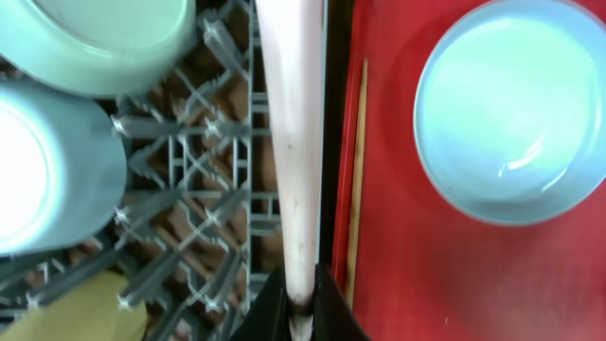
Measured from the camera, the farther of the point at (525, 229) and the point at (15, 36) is the point at (525, 229).
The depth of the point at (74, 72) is 164 millimetres.
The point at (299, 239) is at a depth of 74 millimetres.
